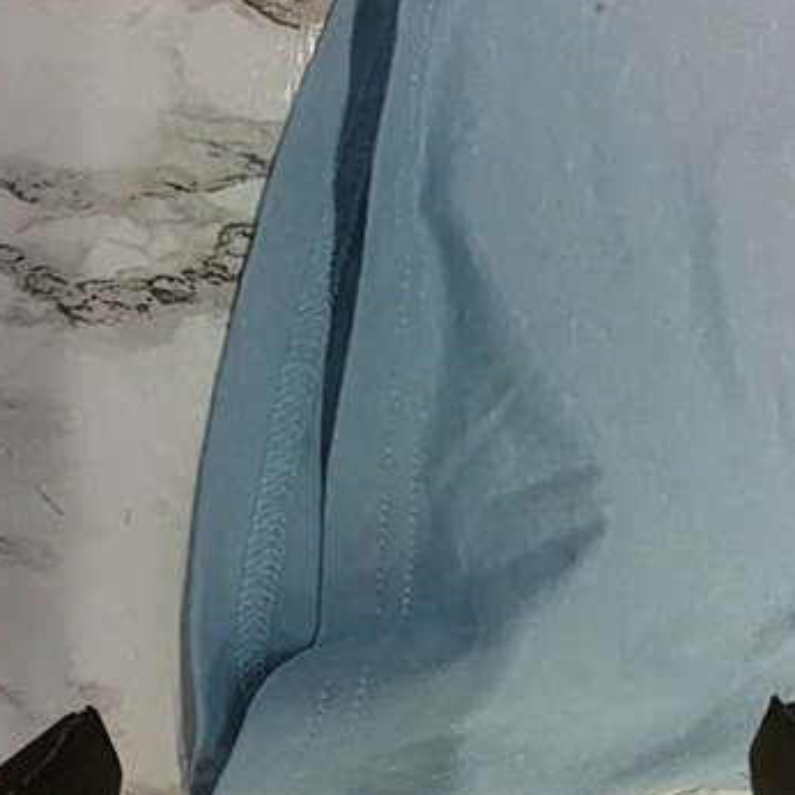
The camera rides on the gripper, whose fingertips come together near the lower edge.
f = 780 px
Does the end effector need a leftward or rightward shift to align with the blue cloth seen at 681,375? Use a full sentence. For alignment with the blue cloth seen at 681,375, the direction of travel is right.
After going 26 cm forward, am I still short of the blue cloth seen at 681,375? No
